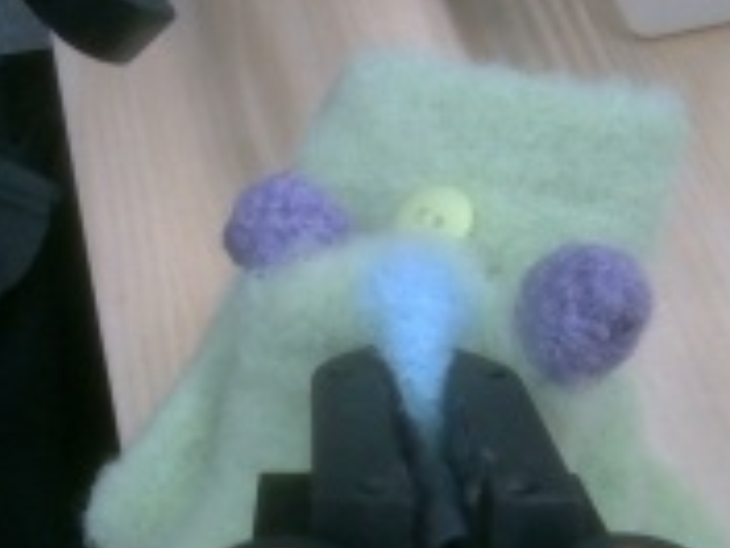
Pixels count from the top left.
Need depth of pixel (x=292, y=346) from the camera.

11.1 cm

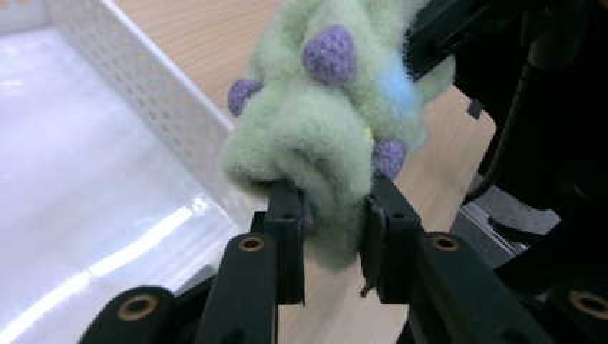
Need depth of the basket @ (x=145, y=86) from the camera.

22.4 cm

